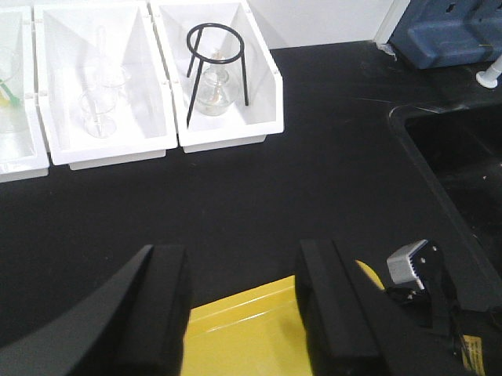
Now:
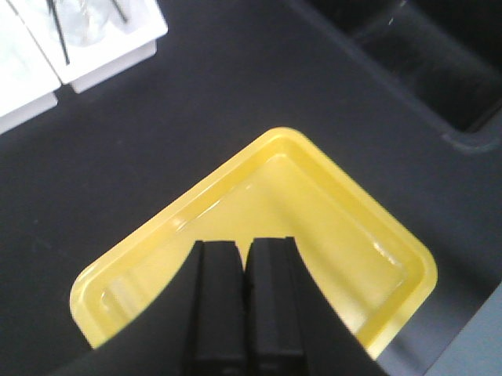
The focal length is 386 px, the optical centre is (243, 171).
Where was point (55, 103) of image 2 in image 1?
[164, 155]
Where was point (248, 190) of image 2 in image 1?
hidden
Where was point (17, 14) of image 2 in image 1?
[168, 79]
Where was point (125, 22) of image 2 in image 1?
[247, 105]
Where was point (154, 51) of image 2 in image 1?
[262, 140]
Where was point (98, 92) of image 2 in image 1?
[201, 159]
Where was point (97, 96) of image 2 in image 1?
[199, 162]
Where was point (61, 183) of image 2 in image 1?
[140, 230]
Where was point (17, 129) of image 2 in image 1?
[123, 166]
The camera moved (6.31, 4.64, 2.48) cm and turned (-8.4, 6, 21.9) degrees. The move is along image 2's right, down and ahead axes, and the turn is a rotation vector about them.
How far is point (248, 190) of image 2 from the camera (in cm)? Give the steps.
In image 1: hidden, so can't triangulate
Depth: about 49.3 cm
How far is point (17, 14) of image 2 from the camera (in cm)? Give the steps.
In image 1: (168, 79)
Lens distortion: small
With the camera's turn undone = (168, 79) rotated by (8.4, -6, -21.9) degrees = (79, 60)
Shift in x = 79 - 17 = 62 px
Pixels from centre = 79 - 243 = -164 px
Depth = (focal length * move right - pixels from centre * move ahead) / shift = (386 * 6.31 - (-164) * 2.48) / 62 = (2435.66 - (-406.72)) / 62 = 2842.38 / 62 = 45.8 cm
